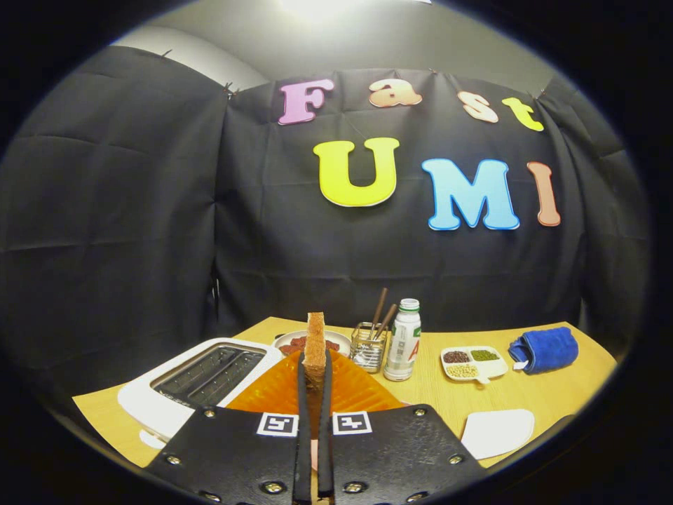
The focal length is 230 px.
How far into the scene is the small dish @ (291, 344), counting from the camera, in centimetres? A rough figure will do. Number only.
55

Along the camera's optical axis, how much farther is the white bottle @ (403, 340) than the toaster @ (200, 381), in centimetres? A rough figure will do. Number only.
22

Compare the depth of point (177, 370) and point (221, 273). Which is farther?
point (221, 273)

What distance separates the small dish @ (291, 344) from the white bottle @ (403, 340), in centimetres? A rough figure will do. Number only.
31

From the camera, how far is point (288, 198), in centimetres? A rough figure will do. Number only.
83

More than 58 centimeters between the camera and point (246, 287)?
yes

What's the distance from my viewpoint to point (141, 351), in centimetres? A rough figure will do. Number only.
51

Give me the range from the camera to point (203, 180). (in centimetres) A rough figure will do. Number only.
83

